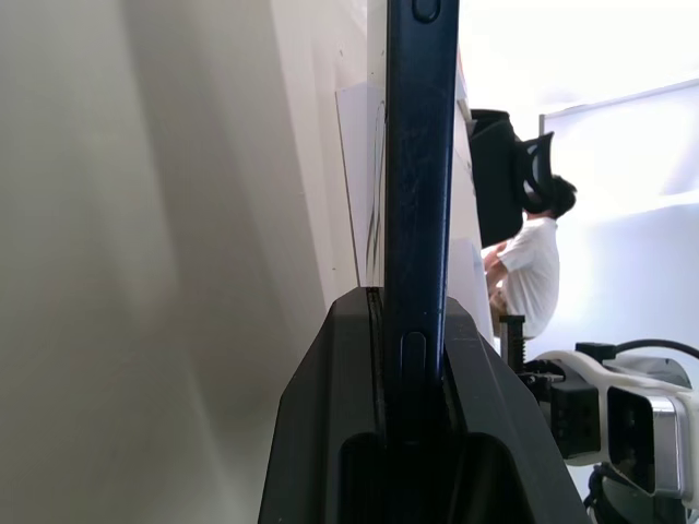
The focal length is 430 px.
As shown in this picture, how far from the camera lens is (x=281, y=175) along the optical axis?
168 mm

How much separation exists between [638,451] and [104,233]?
0.245 m

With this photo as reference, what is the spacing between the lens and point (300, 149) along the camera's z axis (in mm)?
188

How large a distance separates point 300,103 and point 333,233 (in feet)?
0.202

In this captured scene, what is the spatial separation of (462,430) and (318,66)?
208 millimetres

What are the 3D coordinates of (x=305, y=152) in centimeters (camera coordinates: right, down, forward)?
(-1.9, -5.0, 19.1)

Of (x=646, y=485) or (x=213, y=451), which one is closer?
(x=213, y=451)

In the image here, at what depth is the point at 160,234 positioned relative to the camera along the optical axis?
0.106 meters

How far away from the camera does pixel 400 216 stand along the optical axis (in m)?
0.063

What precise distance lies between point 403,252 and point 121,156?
0.075 m

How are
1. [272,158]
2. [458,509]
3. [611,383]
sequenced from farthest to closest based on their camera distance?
[611,383]
[272,158]
[458,509]

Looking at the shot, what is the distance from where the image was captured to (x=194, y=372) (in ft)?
0.355

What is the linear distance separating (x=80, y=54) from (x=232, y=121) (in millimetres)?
54

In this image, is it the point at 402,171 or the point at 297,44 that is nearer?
the point at 402,171

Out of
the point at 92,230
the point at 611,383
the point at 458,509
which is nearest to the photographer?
the point at 458,509

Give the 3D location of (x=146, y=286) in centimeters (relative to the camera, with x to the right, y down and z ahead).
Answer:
(-4.7, 0.5, 10.0)

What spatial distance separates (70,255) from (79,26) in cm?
5.2

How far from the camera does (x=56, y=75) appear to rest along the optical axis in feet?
0.290

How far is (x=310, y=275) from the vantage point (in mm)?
178

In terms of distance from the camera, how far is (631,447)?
8.26 inches

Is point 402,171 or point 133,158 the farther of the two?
point 133,158

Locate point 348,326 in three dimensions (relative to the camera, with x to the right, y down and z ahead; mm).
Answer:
(0, 11, 76)

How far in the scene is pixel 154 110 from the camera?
0.112 meters
